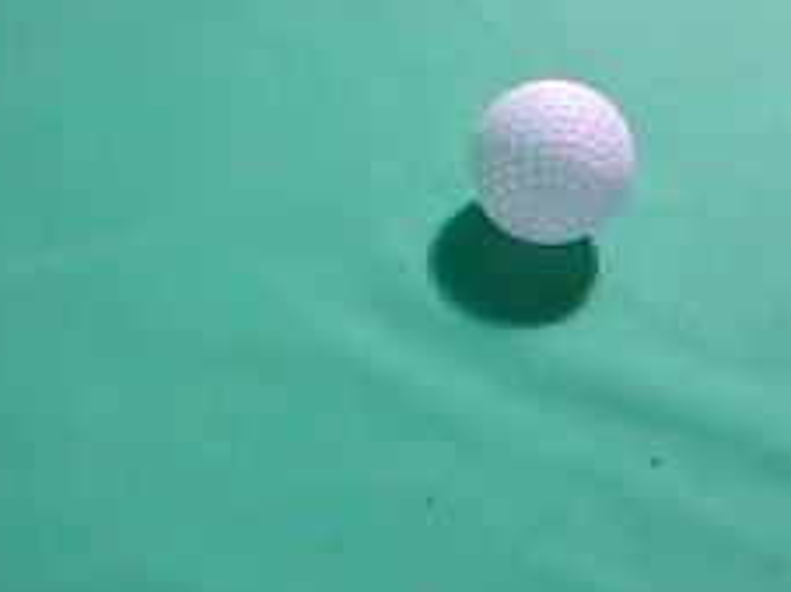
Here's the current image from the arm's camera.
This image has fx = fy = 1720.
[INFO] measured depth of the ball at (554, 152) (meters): 0.407
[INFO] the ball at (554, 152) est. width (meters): 0.038
